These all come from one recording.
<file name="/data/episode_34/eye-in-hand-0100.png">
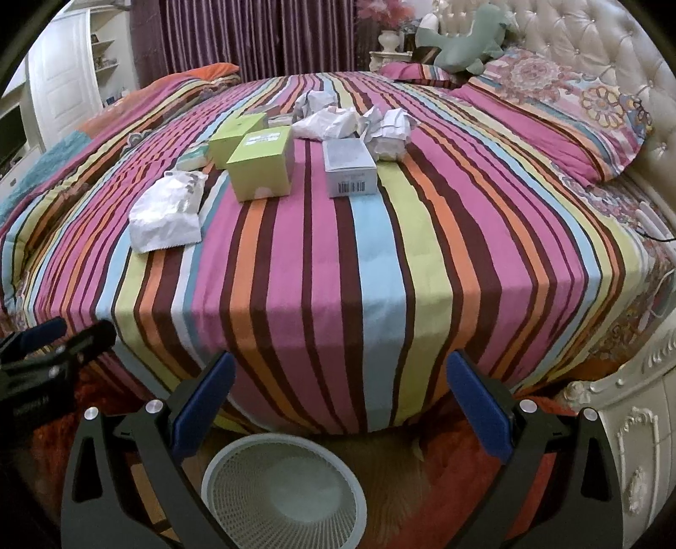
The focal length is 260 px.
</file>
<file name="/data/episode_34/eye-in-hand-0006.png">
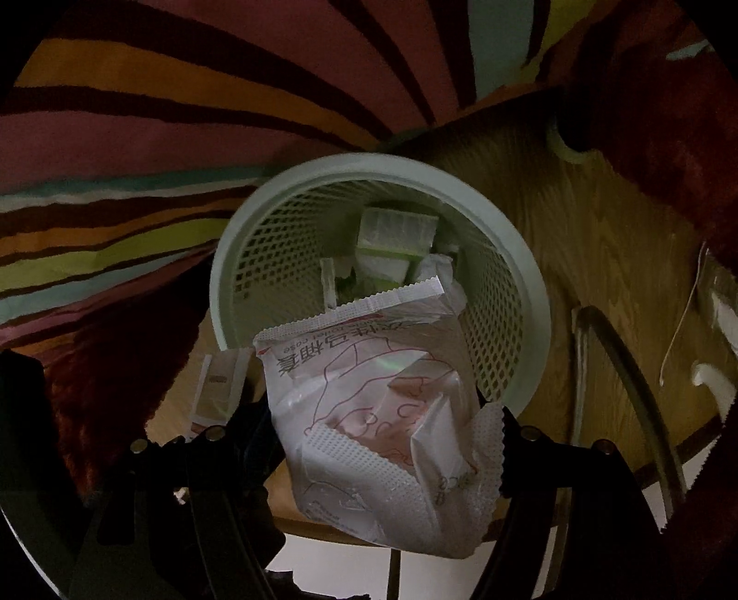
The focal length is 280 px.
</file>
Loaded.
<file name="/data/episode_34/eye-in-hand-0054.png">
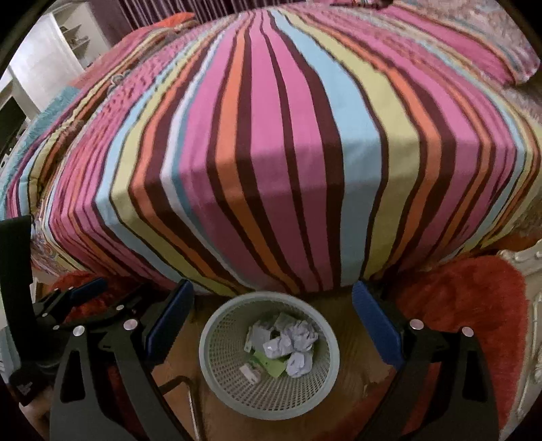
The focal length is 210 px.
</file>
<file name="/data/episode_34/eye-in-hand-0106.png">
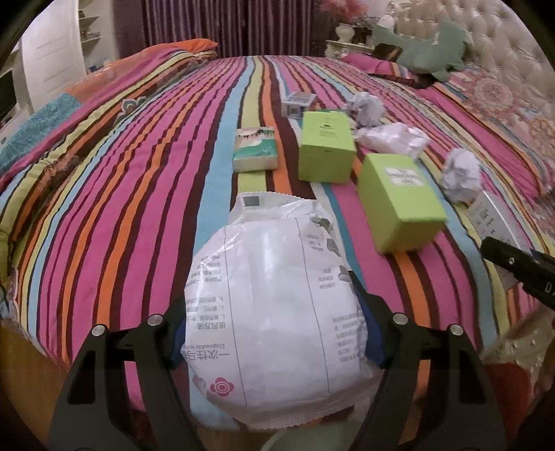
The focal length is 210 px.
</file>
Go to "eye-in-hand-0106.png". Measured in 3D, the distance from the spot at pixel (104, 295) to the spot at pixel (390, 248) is 10.0 in.
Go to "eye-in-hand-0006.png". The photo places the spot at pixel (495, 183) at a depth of 12.4 in.
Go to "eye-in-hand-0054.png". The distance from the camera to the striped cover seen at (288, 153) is 5.7 in.
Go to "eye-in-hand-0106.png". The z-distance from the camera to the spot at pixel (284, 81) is 19.9 in.
